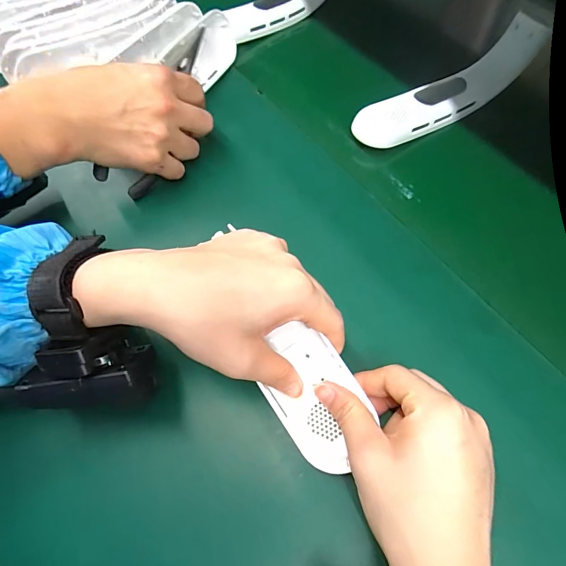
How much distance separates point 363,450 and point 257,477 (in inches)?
3.60

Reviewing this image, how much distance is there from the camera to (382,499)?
0.609ft

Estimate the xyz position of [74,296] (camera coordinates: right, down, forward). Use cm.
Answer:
(-10.7, 0.7, 19.2)

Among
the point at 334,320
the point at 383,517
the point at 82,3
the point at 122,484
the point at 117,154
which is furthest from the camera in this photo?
the point at 82,3

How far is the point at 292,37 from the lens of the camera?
1.581ft

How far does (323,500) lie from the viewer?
0.234 metres

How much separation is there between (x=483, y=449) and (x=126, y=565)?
0.238 metres

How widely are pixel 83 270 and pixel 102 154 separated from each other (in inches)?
5.62

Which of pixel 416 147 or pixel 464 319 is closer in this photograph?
pixel 464 319

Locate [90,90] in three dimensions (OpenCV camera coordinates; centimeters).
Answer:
(-14.1, -14.1, 27.3)

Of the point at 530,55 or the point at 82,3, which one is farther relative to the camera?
the point at 82,3

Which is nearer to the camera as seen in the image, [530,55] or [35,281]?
[35,281]

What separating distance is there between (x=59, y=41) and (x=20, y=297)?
341mm

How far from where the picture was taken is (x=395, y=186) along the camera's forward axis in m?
0.348

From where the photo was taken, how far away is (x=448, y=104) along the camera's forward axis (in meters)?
0.368

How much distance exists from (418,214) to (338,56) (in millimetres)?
244

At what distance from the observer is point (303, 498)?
0.781 feet

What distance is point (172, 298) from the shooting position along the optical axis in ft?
0.618

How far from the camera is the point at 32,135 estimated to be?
10.46 inches

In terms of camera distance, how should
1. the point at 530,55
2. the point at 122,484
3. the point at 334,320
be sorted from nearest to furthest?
the point at 334,320
the point at 122,484
the point at 530,55

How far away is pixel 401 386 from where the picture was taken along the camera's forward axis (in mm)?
211

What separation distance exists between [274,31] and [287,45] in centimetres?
2.3

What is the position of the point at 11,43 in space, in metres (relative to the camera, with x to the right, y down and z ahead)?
(-0.285, -0.252, 0.392)
